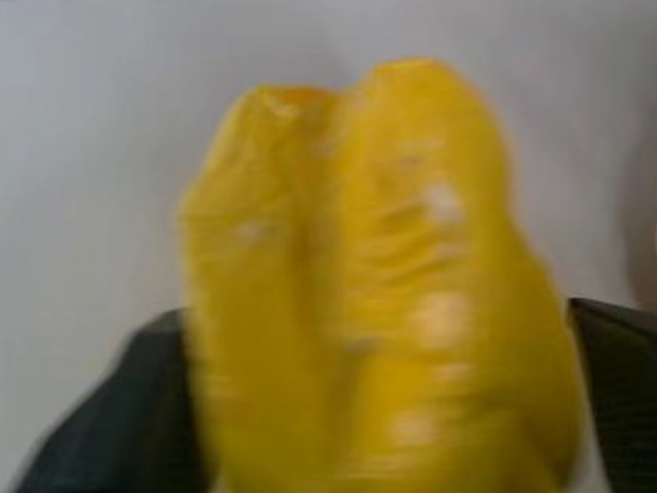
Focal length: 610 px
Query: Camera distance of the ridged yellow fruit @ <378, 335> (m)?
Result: 0.069 metres
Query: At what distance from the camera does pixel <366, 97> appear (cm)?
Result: 9.1 centimetres
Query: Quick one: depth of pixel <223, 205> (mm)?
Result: 77 millimetres
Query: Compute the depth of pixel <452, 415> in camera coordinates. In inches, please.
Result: 2.5 inches
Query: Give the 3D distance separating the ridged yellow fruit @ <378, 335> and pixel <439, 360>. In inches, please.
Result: 0.3 inches
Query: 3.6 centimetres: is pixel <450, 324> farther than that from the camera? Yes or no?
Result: yes
